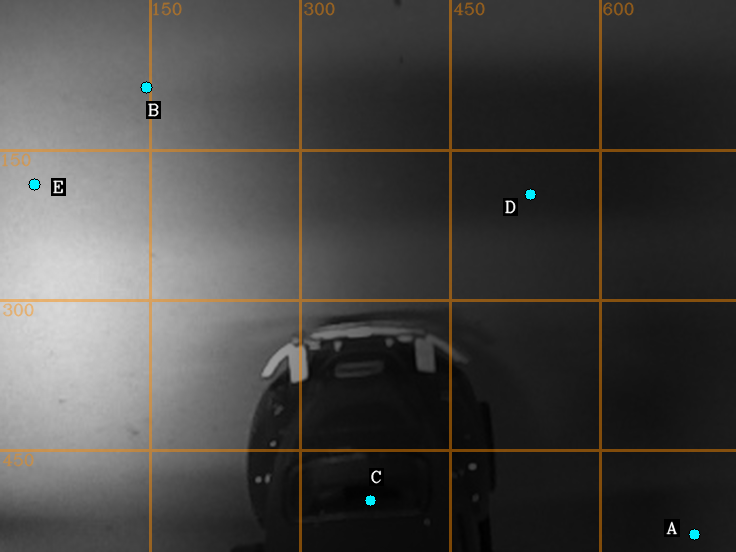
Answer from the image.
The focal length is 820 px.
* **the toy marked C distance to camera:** 13.2 cm
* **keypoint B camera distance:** 16.4 cm
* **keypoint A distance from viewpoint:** 18.2 cm
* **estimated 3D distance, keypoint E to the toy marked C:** 9.6 cm
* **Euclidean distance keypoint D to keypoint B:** 7.8 cm
